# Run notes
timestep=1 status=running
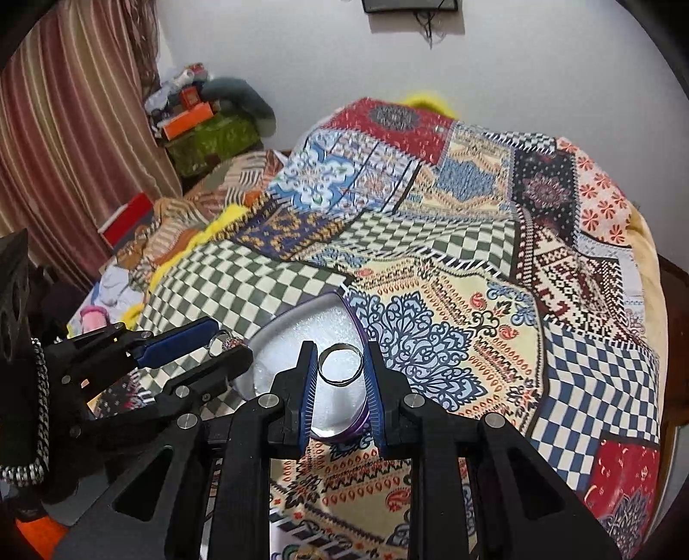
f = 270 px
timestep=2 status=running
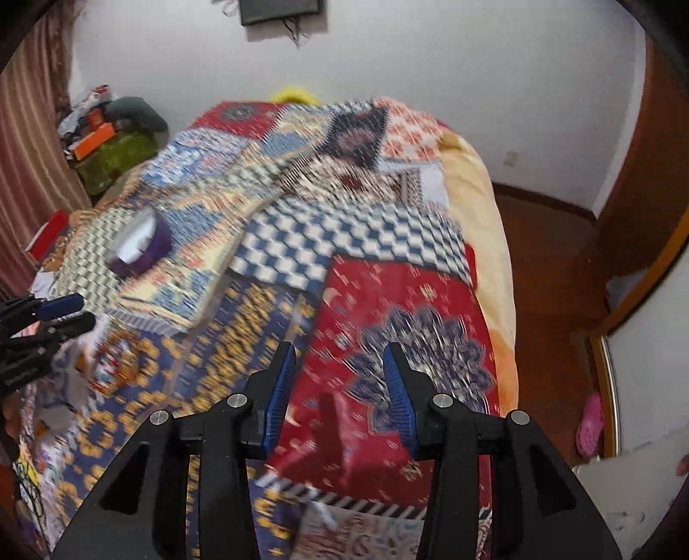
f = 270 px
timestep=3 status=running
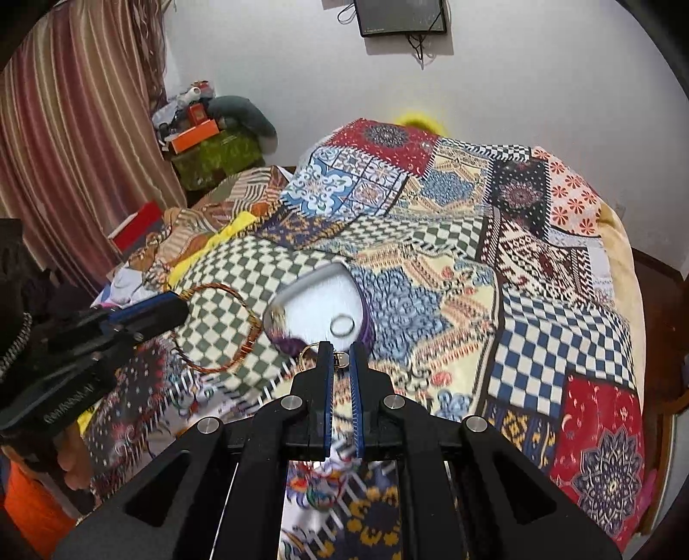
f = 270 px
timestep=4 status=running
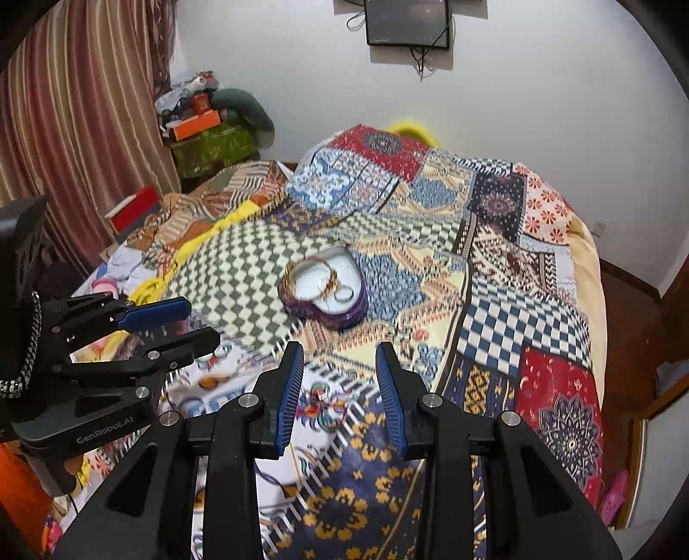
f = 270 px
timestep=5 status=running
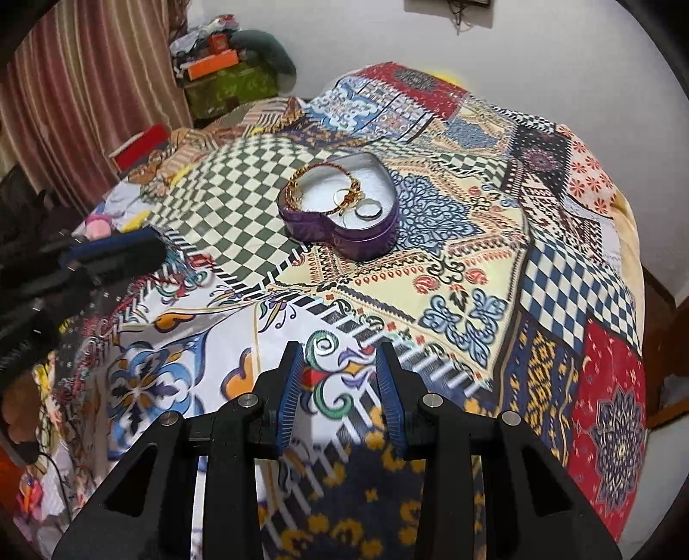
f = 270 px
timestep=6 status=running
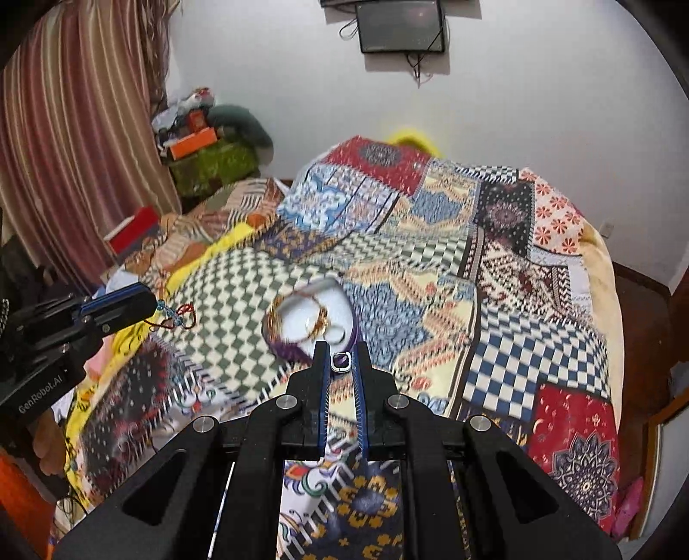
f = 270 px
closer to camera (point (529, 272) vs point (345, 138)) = point (529, 272)
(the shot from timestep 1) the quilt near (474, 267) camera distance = 22.3 cm
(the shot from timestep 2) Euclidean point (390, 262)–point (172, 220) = 28.5 cm
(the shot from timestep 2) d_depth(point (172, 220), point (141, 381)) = 15.3 cm
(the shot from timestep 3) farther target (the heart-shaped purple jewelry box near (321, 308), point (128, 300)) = point (128, 300)
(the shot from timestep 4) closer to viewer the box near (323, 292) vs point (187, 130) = the box near (323, 292)
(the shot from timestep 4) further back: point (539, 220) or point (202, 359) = point (539, 220)
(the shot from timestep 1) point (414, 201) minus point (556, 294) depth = 17.6 cm
